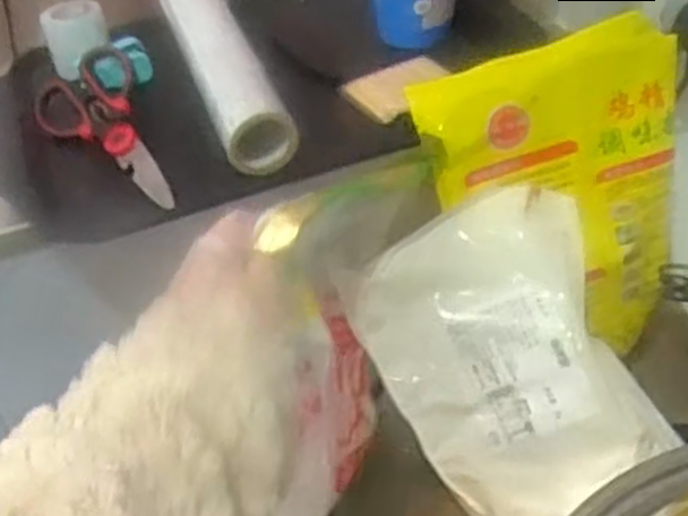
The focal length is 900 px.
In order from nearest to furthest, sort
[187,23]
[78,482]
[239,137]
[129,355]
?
[78,482] → [129,355] → [239,137] → [187,23]

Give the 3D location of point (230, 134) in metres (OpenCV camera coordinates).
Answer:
(-0.077, -0.084, 0.607)

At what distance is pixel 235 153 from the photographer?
0.611 metres

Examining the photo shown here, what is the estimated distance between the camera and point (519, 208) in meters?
0.631

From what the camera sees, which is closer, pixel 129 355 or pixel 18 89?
pixel 129 355

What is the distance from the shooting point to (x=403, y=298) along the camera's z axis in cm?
62.1

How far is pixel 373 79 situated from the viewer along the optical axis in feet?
2.301

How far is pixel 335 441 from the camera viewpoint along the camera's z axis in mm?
605

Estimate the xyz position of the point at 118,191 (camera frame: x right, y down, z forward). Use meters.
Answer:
(-0.173, -0.051, 0.684)

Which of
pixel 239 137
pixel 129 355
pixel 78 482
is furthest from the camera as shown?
pixel 239 137

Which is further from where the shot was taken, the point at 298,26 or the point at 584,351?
the point at 298,26

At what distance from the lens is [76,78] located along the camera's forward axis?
29.41 inches

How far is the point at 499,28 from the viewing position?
2.493 ft

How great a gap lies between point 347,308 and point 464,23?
0.287 metres

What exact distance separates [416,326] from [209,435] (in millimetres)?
258

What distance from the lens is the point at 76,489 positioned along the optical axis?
1.084 ft

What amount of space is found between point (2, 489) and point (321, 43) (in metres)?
0.526

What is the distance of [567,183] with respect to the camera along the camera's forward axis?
0.654 metres

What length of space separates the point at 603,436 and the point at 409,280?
0.167m

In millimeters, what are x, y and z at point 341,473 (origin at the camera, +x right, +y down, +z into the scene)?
(-2, 149, 621)

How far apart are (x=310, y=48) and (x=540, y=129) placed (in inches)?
8.86

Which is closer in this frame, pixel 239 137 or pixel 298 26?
pixel 239 137

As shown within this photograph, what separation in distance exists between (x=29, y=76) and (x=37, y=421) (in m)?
0.456
